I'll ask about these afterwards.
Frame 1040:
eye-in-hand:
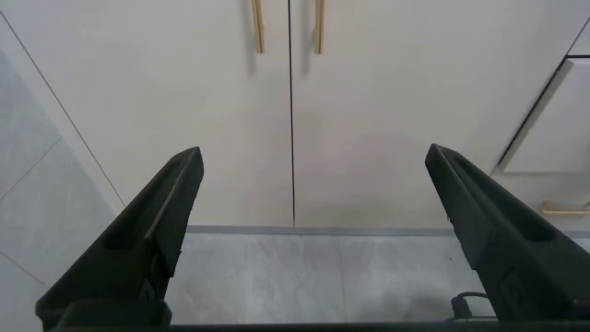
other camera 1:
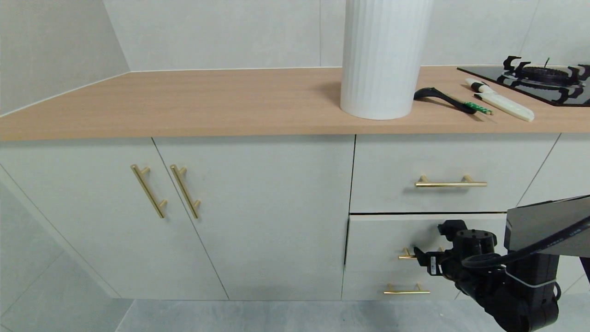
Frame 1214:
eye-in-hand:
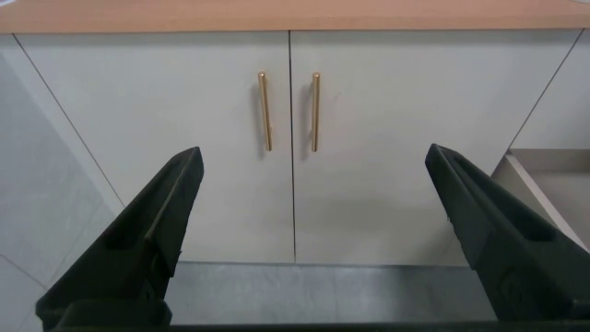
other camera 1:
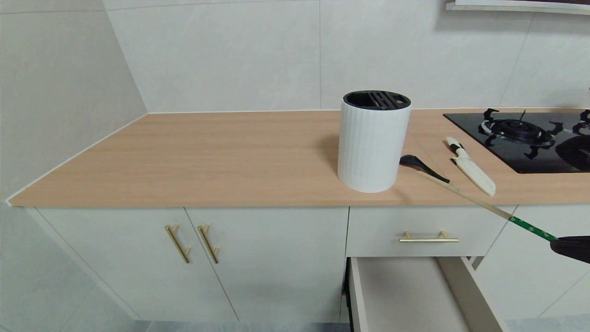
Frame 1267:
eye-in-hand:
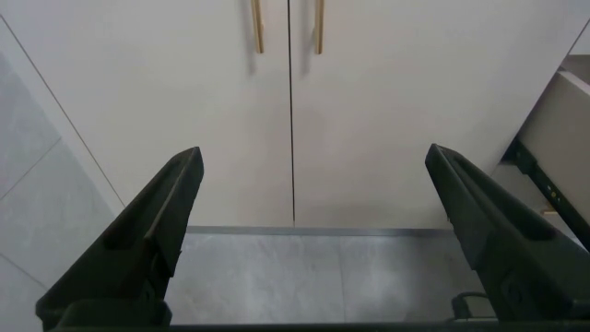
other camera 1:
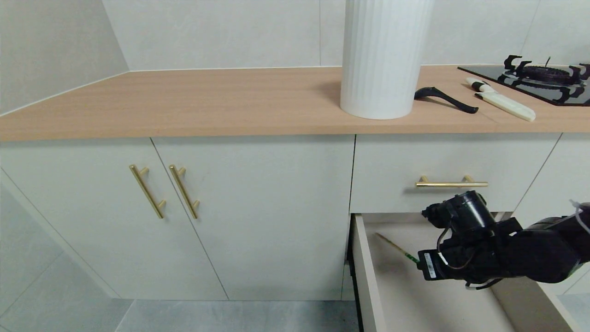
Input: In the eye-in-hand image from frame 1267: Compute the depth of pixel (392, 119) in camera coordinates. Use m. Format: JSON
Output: {"value_m": 0.522}
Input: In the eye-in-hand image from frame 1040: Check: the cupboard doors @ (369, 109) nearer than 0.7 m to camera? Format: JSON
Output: {"value": true}
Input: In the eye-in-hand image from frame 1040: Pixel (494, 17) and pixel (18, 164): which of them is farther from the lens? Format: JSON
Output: {"value": "pixel (18, 164)"}
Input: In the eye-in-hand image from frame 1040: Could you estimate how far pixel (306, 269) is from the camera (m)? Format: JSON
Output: {"value_m": 0.772}
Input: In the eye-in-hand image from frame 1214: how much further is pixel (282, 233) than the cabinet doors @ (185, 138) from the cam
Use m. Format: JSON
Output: {"value_m": 0.208}
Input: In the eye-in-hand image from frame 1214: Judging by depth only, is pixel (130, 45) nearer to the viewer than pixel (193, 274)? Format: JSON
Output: {"value": true}
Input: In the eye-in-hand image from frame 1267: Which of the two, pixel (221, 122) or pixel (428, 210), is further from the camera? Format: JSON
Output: {"value": "pixel (428, 210)"}
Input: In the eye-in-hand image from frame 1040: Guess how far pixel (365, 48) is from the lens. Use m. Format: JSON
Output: {"value_m": 0.438}
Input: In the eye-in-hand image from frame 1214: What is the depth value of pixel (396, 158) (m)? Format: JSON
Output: {"value_m": 0.583}
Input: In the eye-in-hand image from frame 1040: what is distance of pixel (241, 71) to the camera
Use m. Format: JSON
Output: {"value_m": 0.465}
